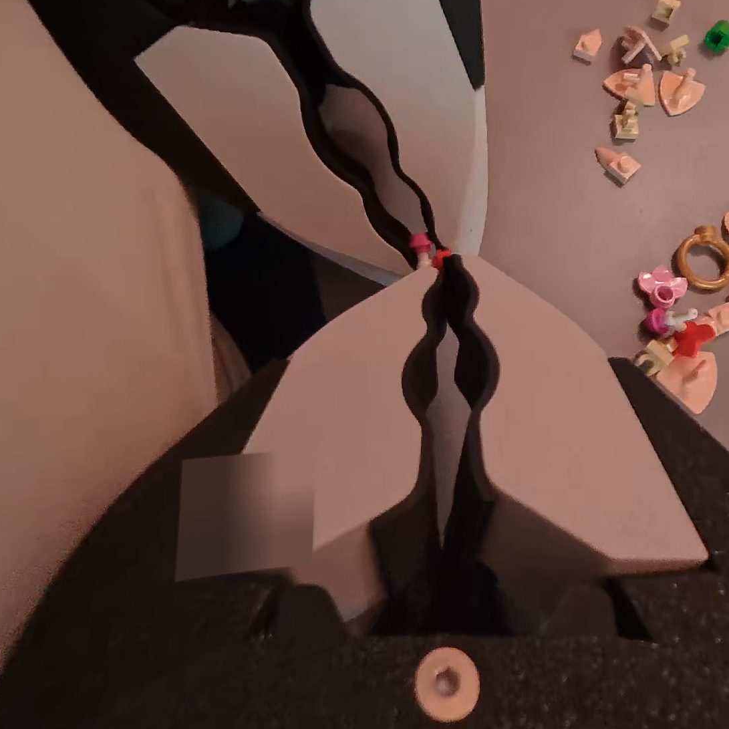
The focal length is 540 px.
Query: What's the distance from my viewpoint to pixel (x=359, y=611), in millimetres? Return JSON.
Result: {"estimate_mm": 79}
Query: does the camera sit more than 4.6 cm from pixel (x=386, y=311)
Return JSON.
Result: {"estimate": true}
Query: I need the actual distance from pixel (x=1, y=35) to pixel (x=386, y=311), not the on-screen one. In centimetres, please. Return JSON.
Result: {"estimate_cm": 9.0}
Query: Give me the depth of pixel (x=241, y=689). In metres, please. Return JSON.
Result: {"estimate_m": 0.055}
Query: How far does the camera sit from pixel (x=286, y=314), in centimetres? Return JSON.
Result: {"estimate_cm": 16.9}
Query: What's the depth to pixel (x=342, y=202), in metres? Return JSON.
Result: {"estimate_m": 0.134}
